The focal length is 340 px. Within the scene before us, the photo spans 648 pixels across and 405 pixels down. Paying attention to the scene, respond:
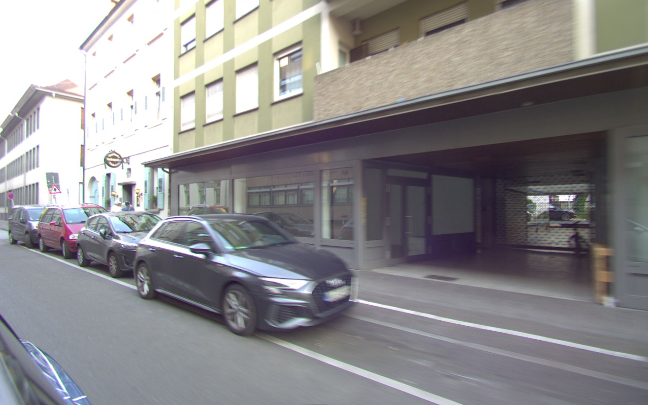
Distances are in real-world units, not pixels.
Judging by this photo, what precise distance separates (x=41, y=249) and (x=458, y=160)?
48.5 ft

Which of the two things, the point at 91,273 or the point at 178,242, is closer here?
the point at 178,242

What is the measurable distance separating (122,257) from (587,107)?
8.99 metres

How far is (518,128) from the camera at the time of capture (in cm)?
554

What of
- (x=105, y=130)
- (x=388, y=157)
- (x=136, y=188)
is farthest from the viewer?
(x=105, y=130)

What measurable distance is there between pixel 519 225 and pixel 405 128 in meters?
10.1

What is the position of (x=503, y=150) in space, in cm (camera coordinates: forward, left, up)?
(680, -372, 101)

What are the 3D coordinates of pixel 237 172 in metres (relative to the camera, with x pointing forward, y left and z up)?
(10.69, 2.58, 0.90)

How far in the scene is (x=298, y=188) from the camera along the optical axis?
53.3 ft

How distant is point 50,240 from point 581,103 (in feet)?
49.3

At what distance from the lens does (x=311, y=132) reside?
7570 mm

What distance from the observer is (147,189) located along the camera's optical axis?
15204 mm

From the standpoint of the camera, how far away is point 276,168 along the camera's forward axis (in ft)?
31.0

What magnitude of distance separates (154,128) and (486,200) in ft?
45.7

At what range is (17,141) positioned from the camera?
39.6m

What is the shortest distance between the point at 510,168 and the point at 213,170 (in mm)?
9404

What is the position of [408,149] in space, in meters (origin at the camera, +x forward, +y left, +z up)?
(6.86, -1.81, 1.02)

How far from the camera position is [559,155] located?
756 centimetres

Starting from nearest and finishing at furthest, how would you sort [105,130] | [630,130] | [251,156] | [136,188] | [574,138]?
1. [630,130]
2. [574,138]
3. [251,156]
4. [136,188]
5. [105,130]

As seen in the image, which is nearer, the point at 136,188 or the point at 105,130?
the point at 136,188

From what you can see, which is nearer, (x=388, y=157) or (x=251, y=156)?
(x=388, y=157)

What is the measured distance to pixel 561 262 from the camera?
8491mm

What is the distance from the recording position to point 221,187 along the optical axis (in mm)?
15383
